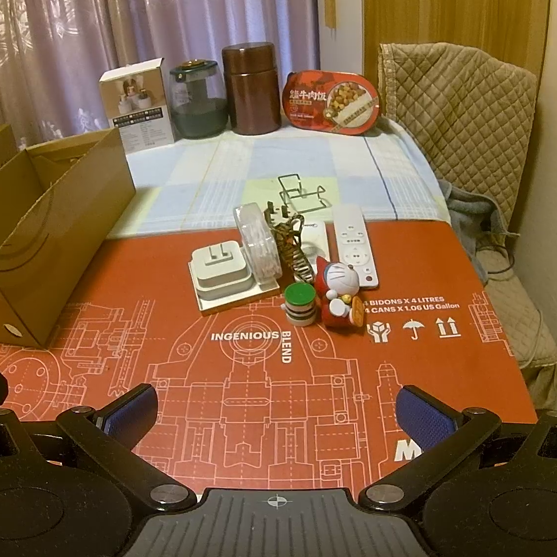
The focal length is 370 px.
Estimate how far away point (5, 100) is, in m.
1.323
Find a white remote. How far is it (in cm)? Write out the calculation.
Location: (352, 240)
Edges: (337, 250), (369, 243)
Apparent span = sqrt((369 - 337)^2 + (250 - 243)^2) = 33 px
True span: about 4.0 cm
Distance = focal length * true span / apparent span = 370 * 4.0 / 33 = 44.8 cm
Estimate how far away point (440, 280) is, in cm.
39.7
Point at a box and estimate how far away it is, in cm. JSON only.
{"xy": [0, 271], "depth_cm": 29.5}
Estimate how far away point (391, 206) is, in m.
0.506
